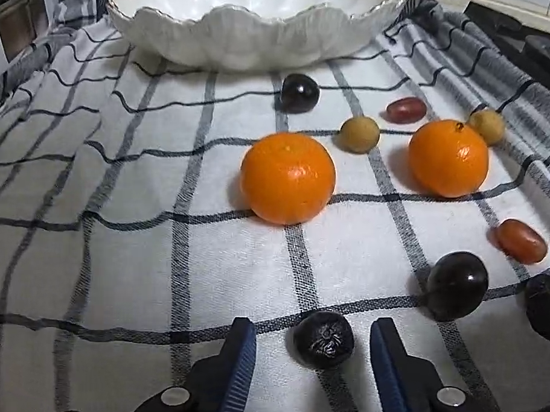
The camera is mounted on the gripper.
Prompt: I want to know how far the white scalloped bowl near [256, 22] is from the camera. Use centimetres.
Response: 21.0 centimetres

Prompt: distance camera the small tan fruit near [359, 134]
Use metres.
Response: 0.209 metres

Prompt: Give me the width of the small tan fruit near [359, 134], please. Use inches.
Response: 0.9 inches

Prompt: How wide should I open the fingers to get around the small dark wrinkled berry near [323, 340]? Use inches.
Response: 0.9 inches

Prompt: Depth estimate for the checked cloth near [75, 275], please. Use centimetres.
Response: 14.8 centimetres

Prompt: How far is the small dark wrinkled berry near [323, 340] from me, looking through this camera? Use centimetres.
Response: 12.8 centimetres

